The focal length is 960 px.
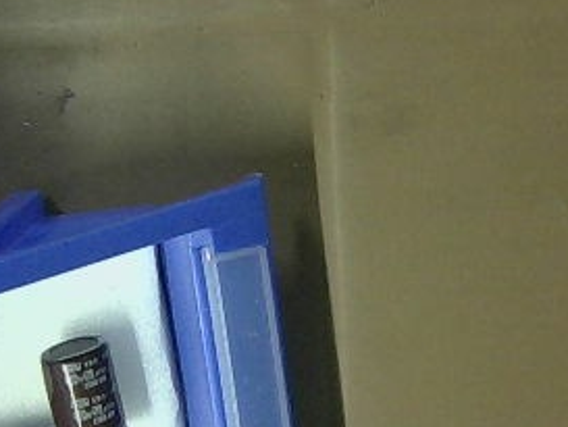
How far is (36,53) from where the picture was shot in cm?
43.1

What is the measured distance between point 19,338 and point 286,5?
0.192 m

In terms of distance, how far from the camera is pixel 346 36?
43.2 cm

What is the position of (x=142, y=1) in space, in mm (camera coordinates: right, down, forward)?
(-63, -95, 427)

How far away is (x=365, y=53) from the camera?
43.4cm

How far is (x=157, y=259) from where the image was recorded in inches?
16.80

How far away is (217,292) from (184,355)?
0.204ft

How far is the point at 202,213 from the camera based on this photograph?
15.00 inches

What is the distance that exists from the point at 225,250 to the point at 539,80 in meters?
0.166

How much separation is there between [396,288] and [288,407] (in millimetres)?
84

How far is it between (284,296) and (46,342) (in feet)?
0.367

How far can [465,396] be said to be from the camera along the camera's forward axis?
472mm

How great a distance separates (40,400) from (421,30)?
242 millimetres

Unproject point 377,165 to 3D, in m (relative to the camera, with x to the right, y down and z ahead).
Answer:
(0.043, -0.022, 0.446)

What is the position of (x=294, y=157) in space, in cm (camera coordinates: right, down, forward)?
(0.5, -2.6, 44.4)

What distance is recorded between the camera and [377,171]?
0.446 meters

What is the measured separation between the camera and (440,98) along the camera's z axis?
43.9 centimetres

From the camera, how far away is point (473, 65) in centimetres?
43.7
